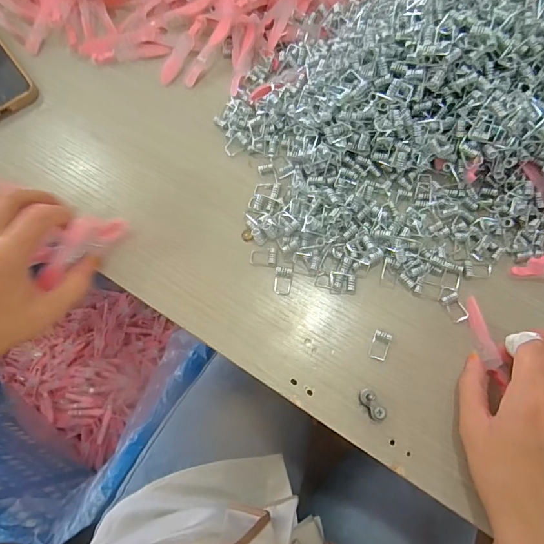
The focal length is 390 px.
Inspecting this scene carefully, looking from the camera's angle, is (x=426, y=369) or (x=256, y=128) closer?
(x=426, y=369)

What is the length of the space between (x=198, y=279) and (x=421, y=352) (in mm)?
190

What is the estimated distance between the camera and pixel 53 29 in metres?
0.422

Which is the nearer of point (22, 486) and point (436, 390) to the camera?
point (436, 390)

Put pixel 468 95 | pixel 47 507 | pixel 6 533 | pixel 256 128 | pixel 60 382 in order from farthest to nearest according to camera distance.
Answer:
1. pixel 60 382
2. pixel 47 507
3. pixel 6 533
4. pixel 256 128
5. pixel 468 95

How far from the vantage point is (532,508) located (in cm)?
22.2

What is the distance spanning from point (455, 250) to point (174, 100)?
0.302 m

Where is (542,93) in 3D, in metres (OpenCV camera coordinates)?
(0.215, -0.141, 0.310)

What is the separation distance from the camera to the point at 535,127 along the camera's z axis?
31.3 centimetres

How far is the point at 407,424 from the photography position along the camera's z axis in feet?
0.940

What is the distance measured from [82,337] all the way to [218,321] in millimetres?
736

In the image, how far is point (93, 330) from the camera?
931 mm

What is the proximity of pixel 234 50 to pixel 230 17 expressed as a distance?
2.9cm

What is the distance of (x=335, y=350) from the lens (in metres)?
0.307

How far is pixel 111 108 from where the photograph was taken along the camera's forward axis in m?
0.399

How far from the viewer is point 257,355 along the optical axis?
0.308m

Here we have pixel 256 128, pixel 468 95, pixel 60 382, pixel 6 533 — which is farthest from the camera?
pixel 60 382

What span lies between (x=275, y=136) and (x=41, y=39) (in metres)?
0.274

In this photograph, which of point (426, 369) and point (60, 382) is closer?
point (426, 369)

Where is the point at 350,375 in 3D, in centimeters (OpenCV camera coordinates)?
(6.0, 8.0, 29.9)

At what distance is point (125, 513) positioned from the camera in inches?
17.02

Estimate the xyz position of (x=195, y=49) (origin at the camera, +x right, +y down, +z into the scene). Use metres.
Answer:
(-0.077, -0.226, 0.409)

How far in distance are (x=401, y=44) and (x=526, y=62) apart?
99mm
